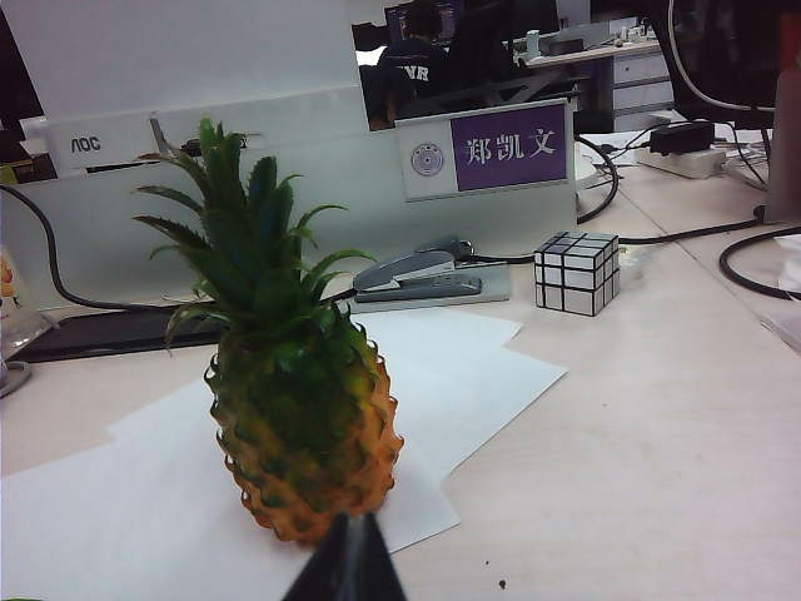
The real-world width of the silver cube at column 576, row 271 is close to 7.8 cm.
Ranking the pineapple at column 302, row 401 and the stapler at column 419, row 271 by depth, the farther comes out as the stapler.
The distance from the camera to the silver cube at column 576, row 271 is 49.8 cm.
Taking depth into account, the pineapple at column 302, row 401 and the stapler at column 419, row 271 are 33.1 cm apart.
